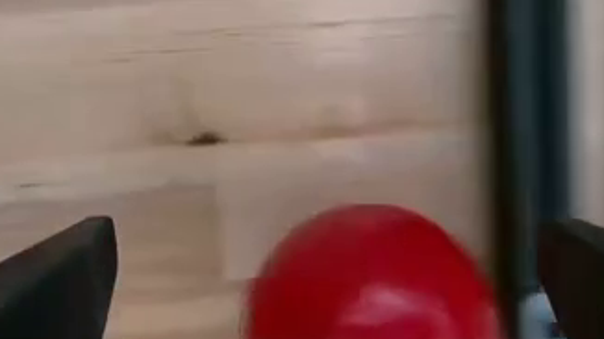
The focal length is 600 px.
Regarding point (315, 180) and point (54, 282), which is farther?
point (315, 180)

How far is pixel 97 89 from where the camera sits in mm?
186

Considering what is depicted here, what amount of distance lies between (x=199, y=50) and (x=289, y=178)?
0.050 m

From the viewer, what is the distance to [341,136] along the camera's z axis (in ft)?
0.637

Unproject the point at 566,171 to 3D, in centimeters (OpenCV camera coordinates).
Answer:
(7.8, 0.0, 18.2)

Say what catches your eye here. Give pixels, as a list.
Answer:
- red tomato (369, 328)

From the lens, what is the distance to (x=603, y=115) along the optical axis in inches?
7.73

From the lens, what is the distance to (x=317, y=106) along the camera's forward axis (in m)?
0.192

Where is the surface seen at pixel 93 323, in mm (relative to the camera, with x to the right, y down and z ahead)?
(-33, 24, 96)

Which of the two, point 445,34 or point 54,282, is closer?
point 54,282

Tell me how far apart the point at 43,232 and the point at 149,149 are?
0.146 ft

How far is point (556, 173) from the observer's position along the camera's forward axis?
181 mm

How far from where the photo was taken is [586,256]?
95mm

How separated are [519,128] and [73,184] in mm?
139

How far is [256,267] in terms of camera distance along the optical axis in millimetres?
201

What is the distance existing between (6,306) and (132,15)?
130mm

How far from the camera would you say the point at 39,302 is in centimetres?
7.8
